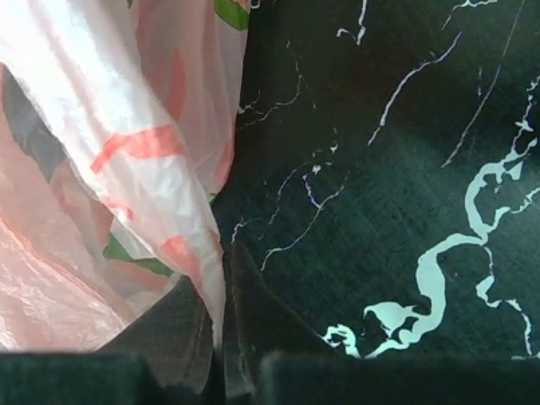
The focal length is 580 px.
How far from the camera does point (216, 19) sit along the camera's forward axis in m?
0.24

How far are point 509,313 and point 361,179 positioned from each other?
74 mm

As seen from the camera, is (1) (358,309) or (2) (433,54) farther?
(1) (358,309)

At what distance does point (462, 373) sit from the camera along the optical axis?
0.116ft

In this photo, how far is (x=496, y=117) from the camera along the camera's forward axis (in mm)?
200

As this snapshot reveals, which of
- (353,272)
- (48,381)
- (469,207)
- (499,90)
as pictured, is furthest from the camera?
(353,272)

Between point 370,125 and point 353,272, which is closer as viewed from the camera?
point 370,125

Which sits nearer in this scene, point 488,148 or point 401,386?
point 401,386

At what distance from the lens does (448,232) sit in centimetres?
22.4

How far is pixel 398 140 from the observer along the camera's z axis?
0.22 m

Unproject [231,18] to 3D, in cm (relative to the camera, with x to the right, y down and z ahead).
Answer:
(-1.6, -7.6, 23.6)

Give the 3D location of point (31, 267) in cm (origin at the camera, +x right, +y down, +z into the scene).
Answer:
(-8.5, 2.3, 20.1)

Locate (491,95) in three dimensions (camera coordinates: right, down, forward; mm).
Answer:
(74, -36, 198)

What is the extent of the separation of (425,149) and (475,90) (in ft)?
0.09

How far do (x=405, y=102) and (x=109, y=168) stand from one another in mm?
129

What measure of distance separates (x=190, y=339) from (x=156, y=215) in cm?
4.1

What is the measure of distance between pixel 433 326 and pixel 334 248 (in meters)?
0.05

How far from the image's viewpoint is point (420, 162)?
0.725 feet

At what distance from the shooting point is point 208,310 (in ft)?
0.32

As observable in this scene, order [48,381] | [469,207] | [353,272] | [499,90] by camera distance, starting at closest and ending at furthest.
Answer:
[48,381] → [499,90] → [469,207] → [353,272]

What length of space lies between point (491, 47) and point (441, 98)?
0.02 m

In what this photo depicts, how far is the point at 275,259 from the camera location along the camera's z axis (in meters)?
0.28

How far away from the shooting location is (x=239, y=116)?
263 mm
